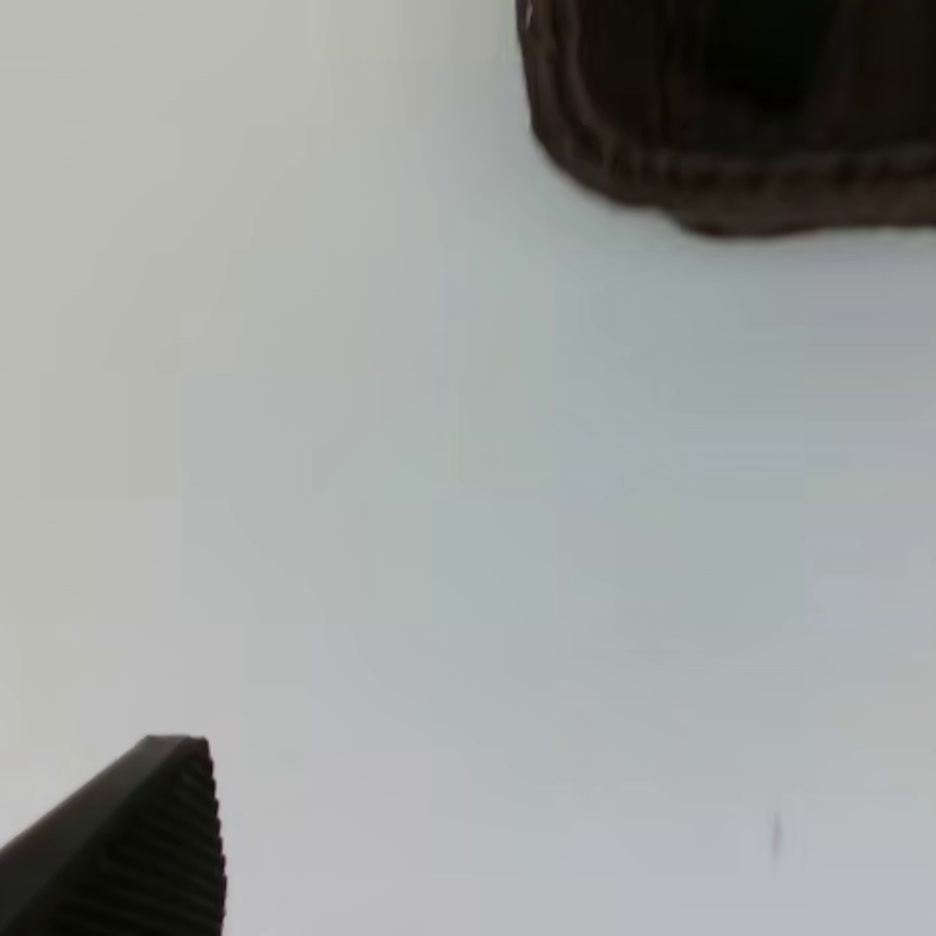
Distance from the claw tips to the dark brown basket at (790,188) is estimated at 19.5 cm.
